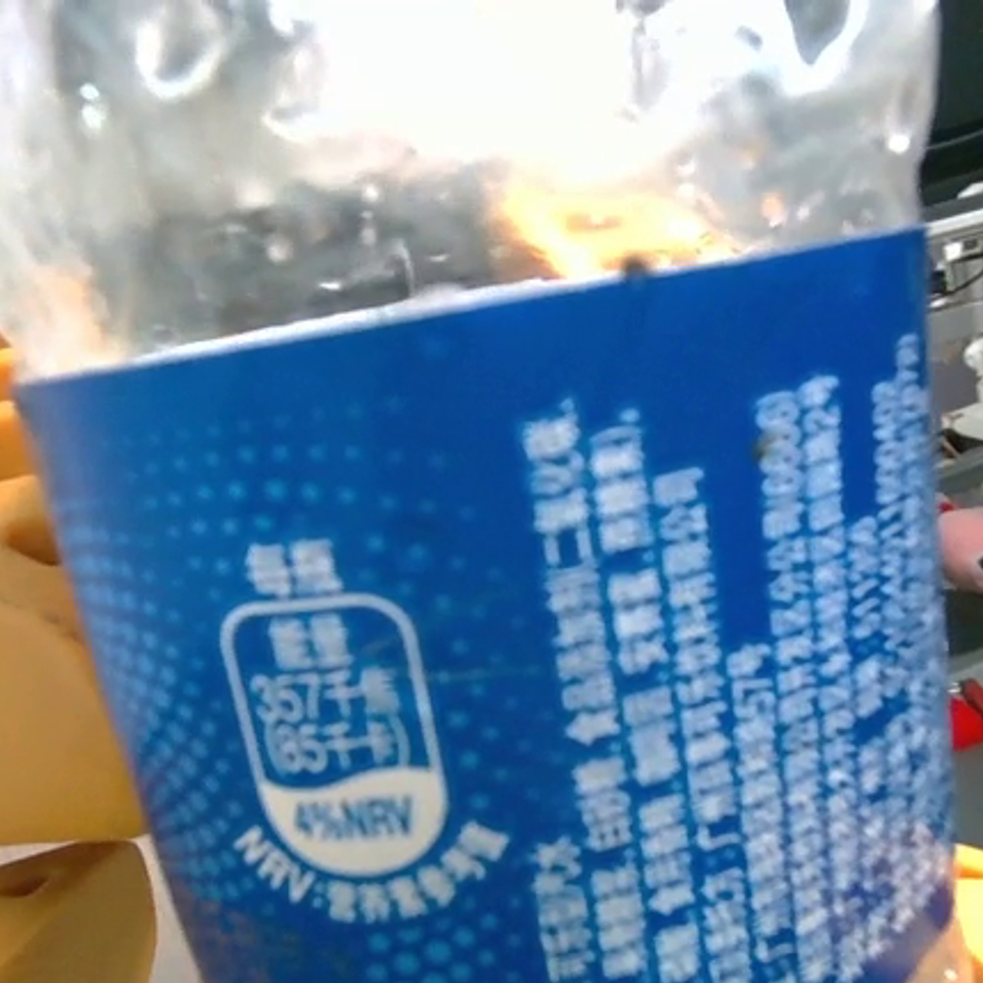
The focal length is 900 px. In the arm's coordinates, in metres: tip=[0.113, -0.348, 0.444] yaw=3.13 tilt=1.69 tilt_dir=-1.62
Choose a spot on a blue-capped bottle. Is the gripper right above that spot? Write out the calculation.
Blue-capped bottle: at (468, 342)
Spot straight below the gripper: below the image
Offset right in the image ≈ 0.017 m
Offset up in the image ≈ -0.033 m (measured in the arm's xy plane; from this camera angle, the point appears above the landing spot)
Image right, in the arm's axes = (cos(yaw), sin(yaw)) = (cos(3.13), sin(3.13)) = (-1.000, 0.012)
Image up, in the arm's axes = (-sin(yaw), cos(yaw)) = (-0.012, -1.000)
Move = offset right × image right + offset up × image up = 0.017 × (-1.000, 0.012) + (-0.033) × (-0.012, -1.000) = (-0.017, 0.033) m
Goal = tip + move = (0.113, -0.348) + (-0.017, 0.033) = (0.096, -0.315) m
Length of the move = √((-0.017)² + 0.033²) = 0.037 m
Lined up (within 0.02 m)? 0.037 ≥ 0.02, so no
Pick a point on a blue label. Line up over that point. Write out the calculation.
Blue label: at (514, 617)
Spot straight below the gripper: below the image
Offset right in the image ≈ 0.015 m
Offset up in the image ≈ -0.035 m (measured in the arm's xy plane; from this camera angle, the point appears above the landing spot)
Image right, in the arm's axes = (cos(yaw), sin(yaw)) = (cos(3.13), sin(3.13)) = (-1.000, 0.012)
Image up, in the arm's axes = (-sin(yaw), cos(yaw)) = (-0.012, -1.000)
Move = offset right × image right + offset up × image up = 0.015 × (-1.000, 0.012) + (-0.035) × (-0.012, -1.000) = (-0.015, 0.035) m
Goal = tip + move = (0.113, -0.348) + (-0.015, 0.035) = (0.098, -0.313) m
Length of the move = √((-0.015)² + 0.035²) = 0.038 m
Lined up already (within 0.02 m)? 0.038 ≥ 0.02, so no
